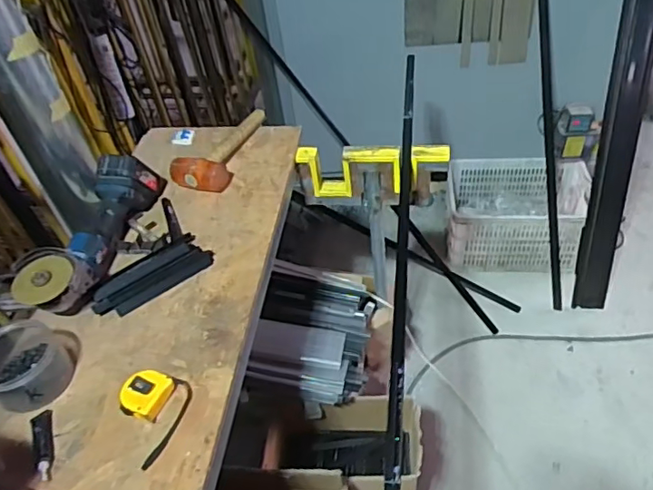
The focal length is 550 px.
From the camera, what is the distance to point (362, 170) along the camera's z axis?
3.996 ft

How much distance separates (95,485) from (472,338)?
1414mm

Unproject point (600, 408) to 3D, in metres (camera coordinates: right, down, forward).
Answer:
(0.848, 0.506, 1.644)

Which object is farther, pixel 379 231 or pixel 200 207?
pixel 379 231

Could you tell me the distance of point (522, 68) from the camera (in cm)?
192.6

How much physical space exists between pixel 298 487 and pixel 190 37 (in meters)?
1.773

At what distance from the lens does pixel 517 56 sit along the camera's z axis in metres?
1.892

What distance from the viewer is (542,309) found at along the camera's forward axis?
6.432 ft

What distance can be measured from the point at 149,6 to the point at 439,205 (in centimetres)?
133.0

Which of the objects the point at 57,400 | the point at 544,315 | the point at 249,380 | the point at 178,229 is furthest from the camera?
the point at 544,315

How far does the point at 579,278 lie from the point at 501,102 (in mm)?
696

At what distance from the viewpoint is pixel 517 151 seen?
212.2 centimetres

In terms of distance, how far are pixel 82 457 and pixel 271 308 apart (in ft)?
2.030

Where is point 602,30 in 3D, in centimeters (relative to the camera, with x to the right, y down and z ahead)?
(92.7, -71.7, 184.6)

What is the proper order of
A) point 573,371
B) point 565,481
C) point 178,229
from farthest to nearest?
point 573,371
point 565,481
point 178,229

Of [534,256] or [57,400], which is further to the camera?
[534,256]

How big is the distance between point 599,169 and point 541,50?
429 mm

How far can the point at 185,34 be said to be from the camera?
7.168 feet

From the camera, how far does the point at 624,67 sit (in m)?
1.616

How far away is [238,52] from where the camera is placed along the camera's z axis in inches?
107.82

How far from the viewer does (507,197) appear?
87.40 inches

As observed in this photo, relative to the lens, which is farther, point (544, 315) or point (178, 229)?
point (544, 315)

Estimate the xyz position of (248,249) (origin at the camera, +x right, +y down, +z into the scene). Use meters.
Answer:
(-0.141, 0.010, 1.013)
